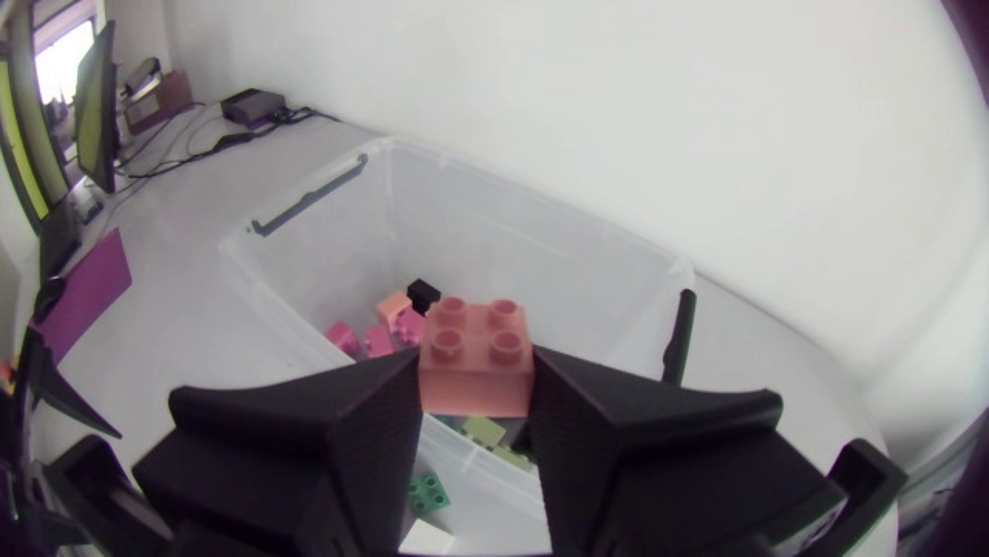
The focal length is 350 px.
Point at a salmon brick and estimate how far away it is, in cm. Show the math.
Location: (476, 348)
Edges: (474, 415), (479, 303)
Span in pixels = √((479 - 474)² + (415 - 303)²) = 112 px
Real span ≈ 3.3 cm
Distance = focal length · real span / span in pixels = 350 · 3.3 / 112 = 10.3 cm
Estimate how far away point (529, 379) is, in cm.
9.0
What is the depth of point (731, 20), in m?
0.26
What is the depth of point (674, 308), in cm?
18.5
